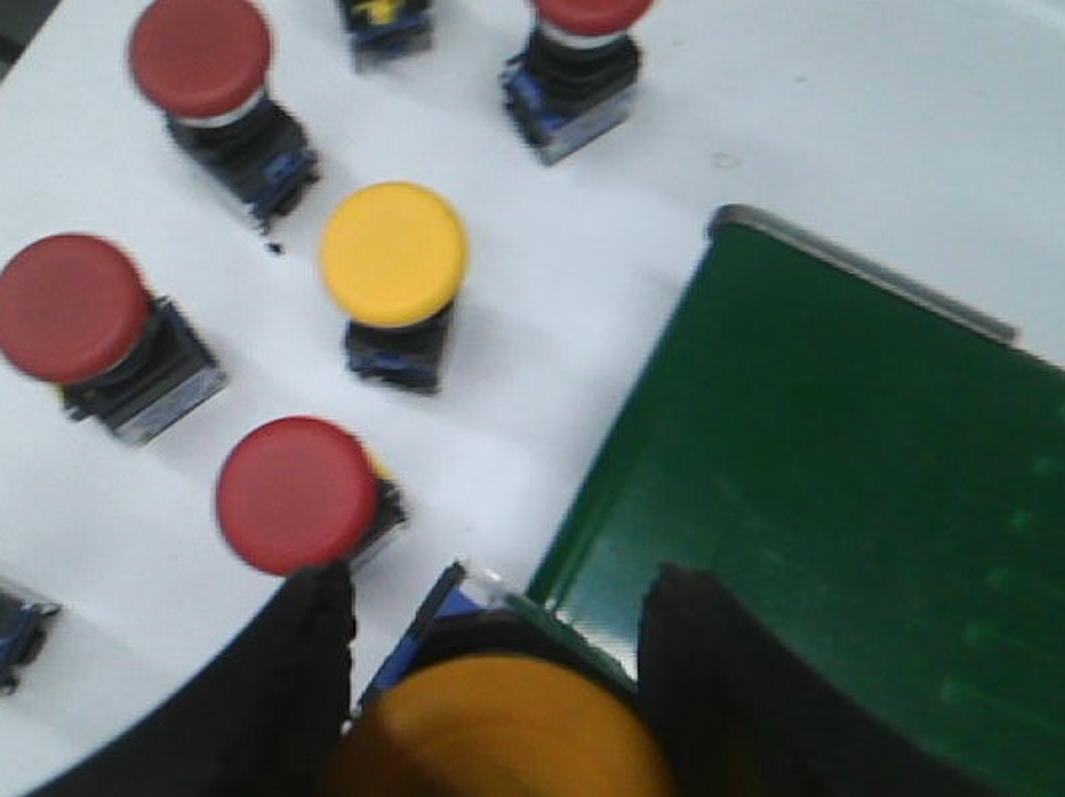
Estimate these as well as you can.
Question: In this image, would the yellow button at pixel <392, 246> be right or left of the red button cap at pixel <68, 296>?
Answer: Right.

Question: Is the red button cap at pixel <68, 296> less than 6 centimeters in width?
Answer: Yes.

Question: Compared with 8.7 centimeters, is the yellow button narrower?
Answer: Yes.

